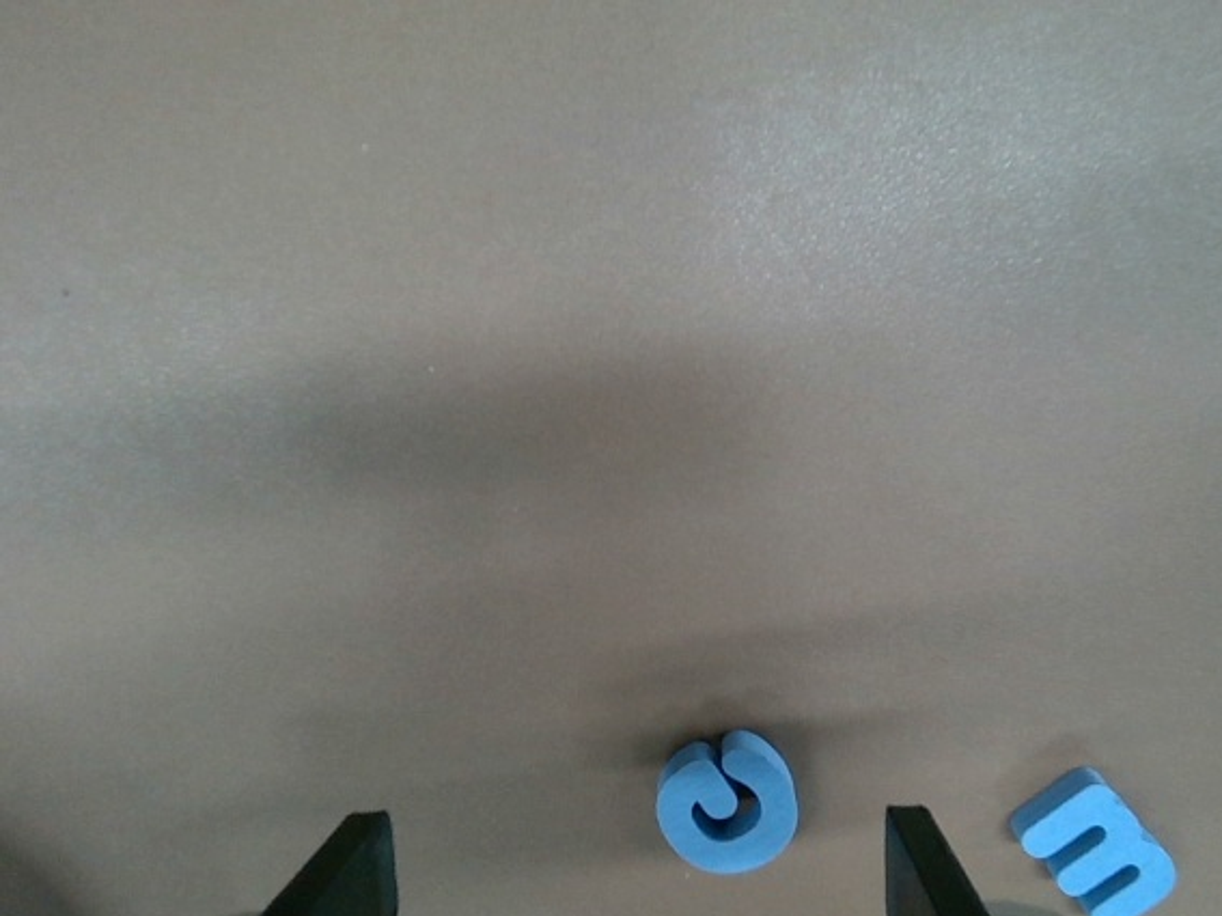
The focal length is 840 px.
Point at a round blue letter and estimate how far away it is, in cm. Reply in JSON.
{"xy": [729, 802], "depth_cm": 18.9}
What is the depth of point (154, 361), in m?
0.175
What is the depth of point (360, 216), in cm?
16.7
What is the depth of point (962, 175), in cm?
16.4
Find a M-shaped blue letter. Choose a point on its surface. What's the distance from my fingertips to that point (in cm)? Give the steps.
Where the fingertips would meet: at (639, 824), depth ≈ 16.4 cm
M-shaped blue letter: at (1095, 848), depth ≈ 19.2 cm
Ahead = object depth - fingertip depth = 19.2 - 16.4 = 2.8 cm
Right of the fingertips ≈ 10.4 cm
Down from the fingertips ≈ 1.6 cm
Total distance = sqrt(ahead^2 + right^2 + down^2) = sqrt(2.8^2 + 10.4^2 + 1.6^2) = 10.9 cm
